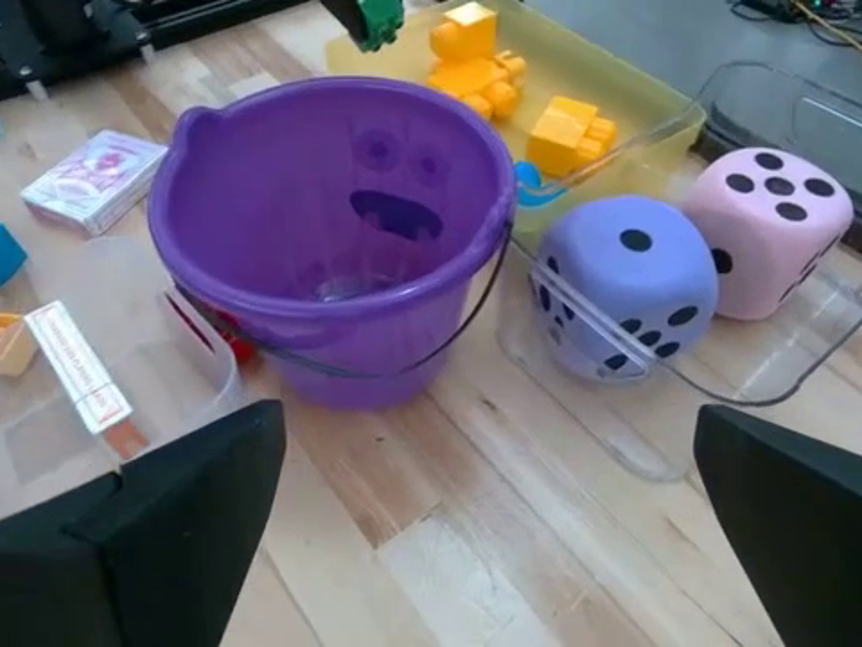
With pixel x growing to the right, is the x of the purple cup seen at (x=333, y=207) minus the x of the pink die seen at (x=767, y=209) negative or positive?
Negative.
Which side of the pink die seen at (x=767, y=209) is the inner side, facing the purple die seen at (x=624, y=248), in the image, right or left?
Left.
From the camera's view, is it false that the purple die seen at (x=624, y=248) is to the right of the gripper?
No.
